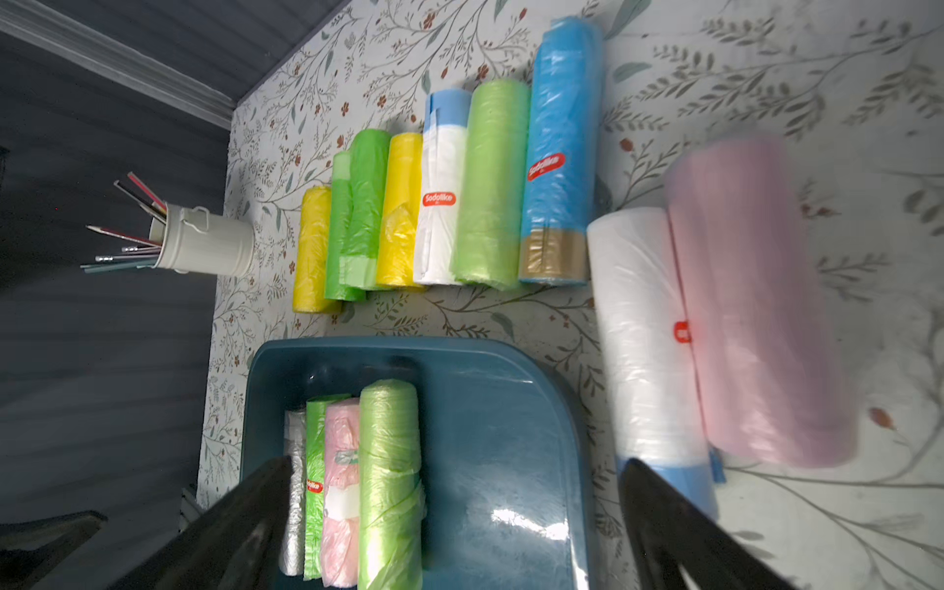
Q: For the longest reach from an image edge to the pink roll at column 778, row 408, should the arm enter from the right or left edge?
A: left
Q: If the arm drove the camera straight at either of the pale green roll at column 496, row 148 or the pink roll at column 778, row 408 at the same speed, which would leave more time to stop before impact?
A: the pale green roll
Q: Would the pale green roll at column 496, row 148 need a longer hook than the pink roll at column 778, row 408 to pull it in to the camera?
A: yes
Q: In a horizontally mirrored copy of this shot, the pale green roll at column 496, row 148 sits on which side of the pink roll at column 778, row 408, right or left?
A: right
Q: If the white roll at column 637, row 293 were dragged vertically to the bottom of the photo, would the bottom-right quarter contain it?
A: yes
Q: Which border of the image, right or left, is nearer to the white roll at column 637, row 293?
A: right
